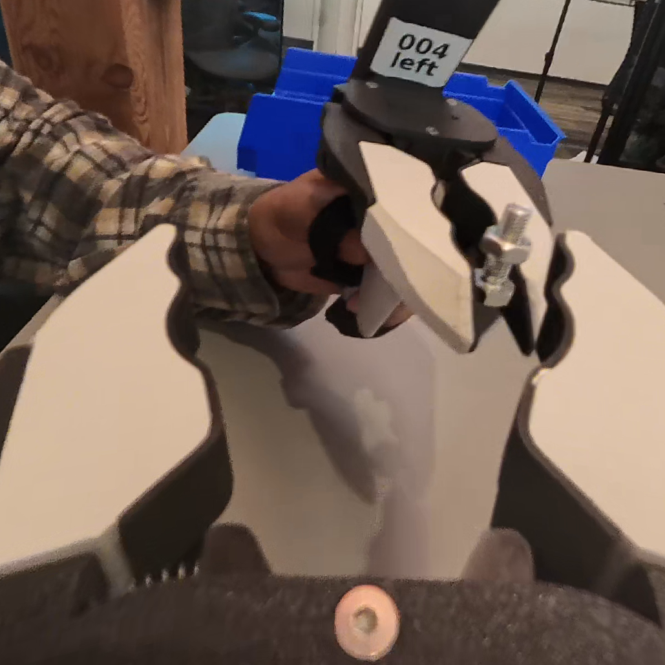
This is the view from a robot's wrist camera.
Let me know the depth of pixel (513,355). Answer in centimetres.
35.9 cm
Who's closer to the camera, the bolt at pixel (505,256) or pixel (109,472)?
Pixel (109,472)
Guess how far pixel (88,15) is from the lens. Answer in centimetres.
63.5 cm
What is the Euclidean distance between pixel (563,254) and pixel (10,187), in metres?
0.383 m
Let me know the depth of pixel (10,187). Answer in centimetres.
36.5 cm
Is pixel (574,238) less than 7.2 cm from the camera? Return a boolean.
False
